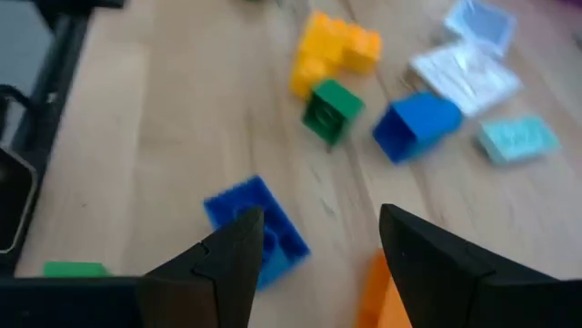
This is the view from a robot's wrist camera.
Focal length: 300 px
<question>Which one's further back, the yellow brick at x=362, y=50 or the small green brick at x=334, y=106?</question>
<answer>yellow brick</answer>
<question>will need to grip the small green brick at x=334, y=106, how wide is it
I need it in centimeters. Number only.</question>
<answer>3.1</answer>
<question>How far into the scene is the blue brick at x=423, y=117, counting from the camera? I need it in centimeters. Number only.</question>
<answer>19.0</answer>
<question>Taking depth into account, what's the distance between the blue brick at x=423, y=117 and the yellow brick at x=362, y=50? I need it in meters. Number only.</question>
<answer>0.082</answer>
